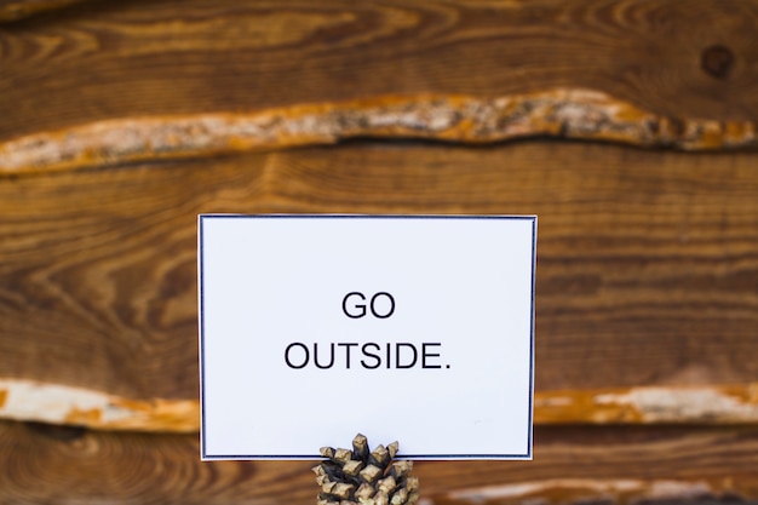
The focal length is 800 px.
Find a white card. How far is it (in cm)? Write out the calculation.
Location: (366, 336)
Edges: (201, 336), (533, 333)
Size in pixels = sqrt((533 - 201)^2 + (336 - 333)^2) = 332 px
Real size ≈ 12.8 cm
Distance = focal length * real size / size in pixels = 800 * 12.8 / 332 = 30.8 cm
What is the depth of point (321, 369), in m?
0.311
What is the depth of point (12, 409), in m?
0.336
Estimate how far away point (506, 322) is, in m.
0.310
